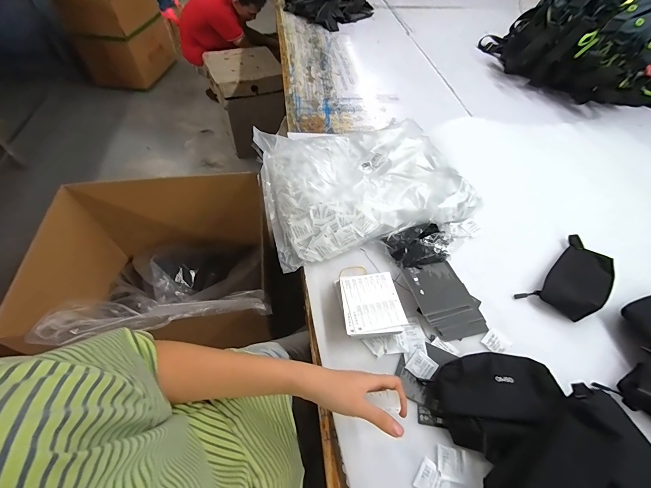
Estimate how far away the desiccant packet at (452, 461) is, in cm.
41.1
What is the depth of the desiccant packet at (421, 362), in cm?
48.3
